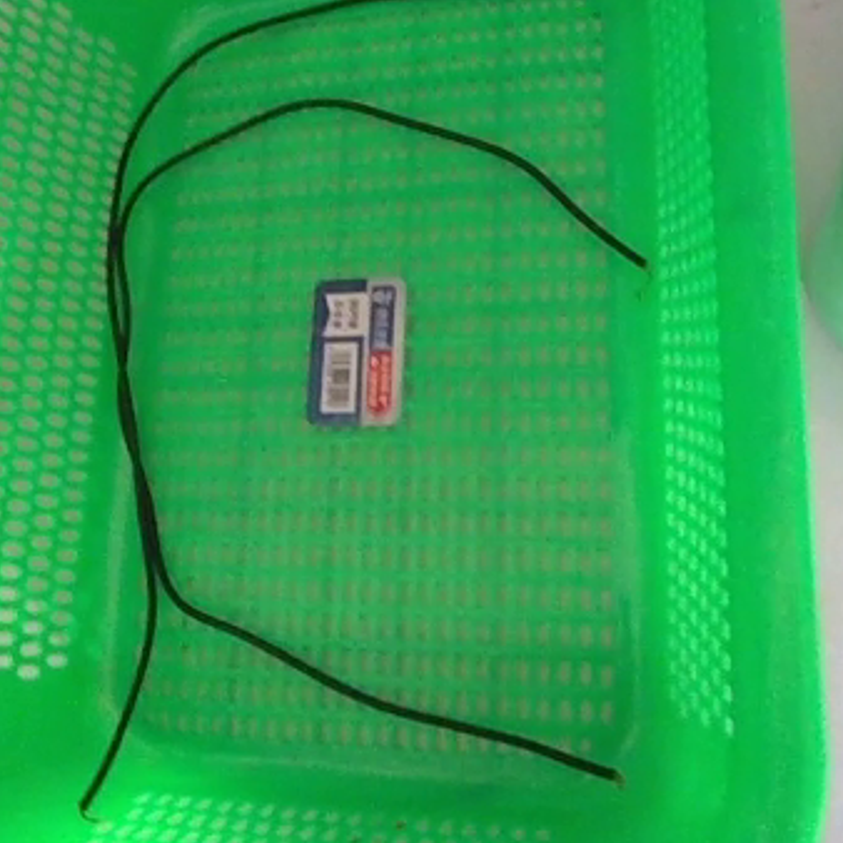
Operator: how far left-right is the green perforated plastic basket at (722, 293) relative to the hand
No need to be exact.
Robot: right: 8cm
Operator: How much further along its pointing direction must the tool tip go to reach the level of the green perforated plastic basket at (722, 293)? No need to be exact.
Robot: approx. 16cm
